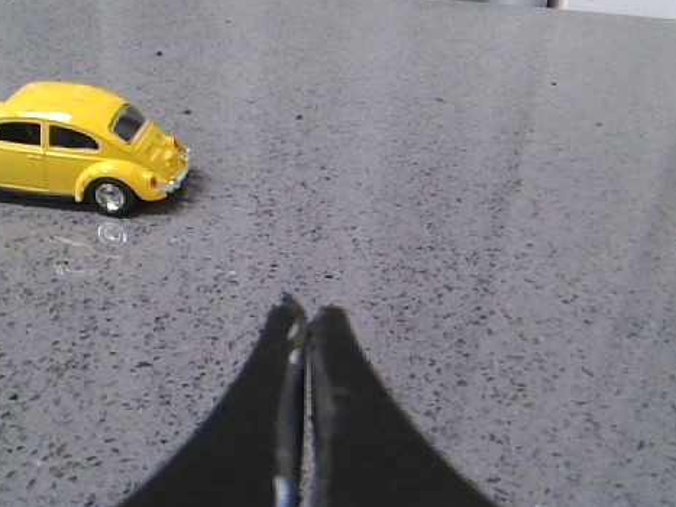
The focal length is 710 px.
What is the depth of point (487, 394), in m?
0.213
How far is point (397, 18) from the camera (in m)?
0.573
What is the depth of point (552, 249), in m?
0.286
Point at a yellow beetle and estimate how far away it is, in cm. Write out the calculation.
Location: (64, 138)
Endpoints: (44, 193), (58, 81)
Size in the image = sqrt((58 - 44)^2 + (193 - 81)^2) = 113 px
True size: about 4.7 cm
Distance from the camera = focal length * true size / size in the image = 710 * 4.7 / 113 = 29.5 cm
